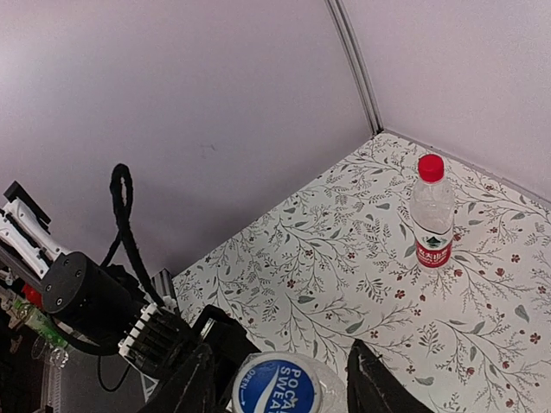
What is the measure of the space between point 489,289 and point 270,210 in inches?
20.73

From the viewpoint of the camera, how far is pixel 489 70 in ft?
1.274

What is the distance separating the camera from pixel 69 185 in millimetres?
555

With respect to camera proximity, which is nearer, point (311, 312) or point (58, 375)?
point (311, 312)

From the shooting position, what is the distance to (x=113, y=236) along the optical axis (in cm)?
65.6

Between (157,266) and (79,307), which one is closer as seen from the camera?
(79,307)

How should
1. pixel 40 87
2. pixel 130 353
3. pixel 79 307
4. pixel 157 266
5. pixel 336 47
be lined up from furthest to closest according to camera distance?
pixel 157 266
pixel 336 47
pixel 40 87
pixel 79 307
pixel 130 353

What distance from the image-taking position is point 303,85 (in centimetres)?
69.6

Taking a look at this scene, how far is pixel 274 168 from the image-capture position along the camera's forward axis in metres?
0.768

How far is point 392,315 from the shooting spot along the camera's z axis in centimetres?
41.9

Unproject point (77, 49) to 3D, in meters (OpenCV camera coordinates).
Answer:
(-0.399, -0.315, 0.442)

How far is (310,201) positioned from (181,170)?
12.44 inches

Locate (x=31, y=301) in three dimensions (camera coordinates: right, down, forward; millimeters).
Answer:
(-789, 310, 693)

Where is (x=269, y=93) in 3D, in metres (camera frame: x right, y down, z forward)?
(-0.015, -0.269, 0.670)

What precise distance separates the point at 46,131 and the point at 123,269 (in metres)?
0.433

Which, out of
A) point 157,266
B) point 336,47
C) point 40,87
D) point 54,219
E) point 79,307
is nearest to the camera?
point 79,307

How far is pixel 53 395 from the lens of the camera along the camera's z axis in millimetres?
550

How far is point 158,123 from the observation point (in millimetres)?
593

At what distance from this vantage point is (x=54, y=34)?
403mm

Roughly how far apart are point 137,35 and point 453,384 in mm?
808

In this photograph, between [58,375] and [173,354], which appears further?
[58,375]

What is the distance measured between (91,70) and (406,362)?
30.10 inches

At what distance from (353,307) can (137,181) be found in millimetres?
527
